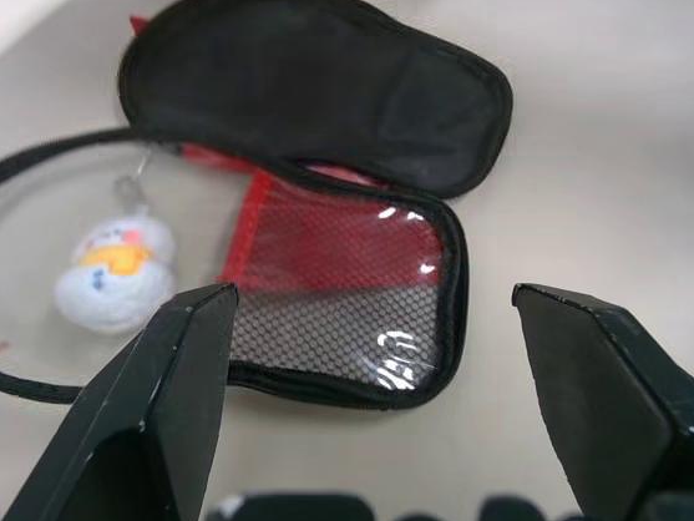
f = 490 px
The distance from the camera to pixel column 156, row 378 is 2.5 inches.
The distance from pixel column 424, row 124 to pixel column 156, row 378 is 9.8 inches.
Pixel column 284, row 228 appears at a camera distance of 9.1 inches.
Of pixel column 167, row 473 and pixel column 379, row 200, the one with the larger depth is pixel column 379, row 200.
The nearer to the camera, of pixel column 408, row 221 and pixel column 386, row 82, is pixel column 408, row 221.
